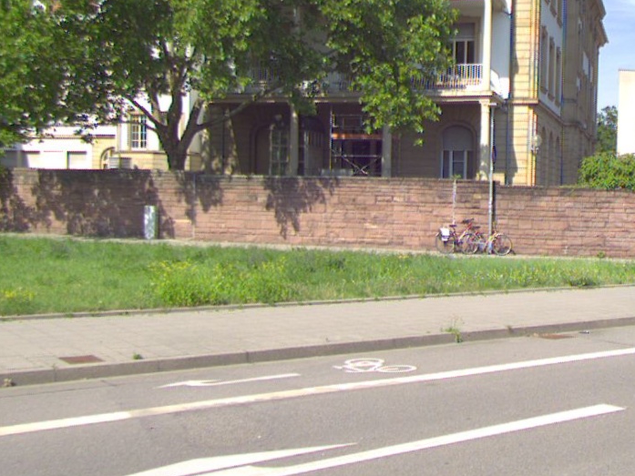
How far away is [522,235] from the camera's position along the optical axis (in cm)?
2849

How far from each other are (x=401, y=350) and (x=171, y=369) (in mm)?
2711

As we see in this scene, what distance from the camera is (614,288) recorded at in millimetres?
17042

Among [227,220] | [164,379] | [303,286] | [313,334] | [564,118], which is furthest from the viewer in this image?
[564,118]

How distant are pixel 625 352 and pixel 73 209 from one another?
26948mm

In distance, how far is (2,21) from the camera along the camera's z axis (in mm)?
28059

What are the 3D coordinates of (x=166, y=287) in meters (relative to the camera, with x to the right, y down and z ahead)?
(-2.03, 0.64, 12.68)

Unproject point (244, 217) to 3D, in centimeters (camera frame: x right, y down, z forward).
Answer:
(-241, -66, 3133)

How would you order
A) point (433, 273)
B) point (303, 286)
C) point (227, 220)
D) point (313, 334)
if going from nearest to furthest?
point (313, 334), point (303, 286), point (433, 273), point (227, 220)

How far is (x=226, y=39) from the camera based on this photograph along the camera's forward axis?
91.2 ft

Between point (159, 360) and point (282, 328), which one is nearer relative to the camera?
point (159, 360)

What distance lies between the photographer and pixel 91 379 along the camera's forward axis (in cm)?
861

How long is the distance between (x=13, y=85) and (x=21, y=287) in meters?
17.3

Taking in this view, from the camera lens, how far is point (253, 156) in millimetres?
45570

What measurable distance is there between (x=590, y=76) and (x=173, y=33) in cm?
3923

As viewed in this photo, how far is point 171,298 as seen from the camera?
497 inches

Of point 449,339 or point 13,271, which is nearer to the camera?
point 449,339

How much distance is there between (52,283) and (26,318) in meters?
2.54

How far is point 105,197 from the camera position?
33526mm

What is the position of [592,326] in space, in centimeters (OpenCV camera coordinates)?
(404, 125, 1291)

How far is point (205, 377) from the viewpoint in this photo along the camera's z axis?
28.9 feet

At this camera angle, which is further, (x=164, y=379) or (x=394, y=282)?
(x=394, y=282)

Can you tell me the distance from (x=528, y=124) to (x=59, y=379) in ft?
113
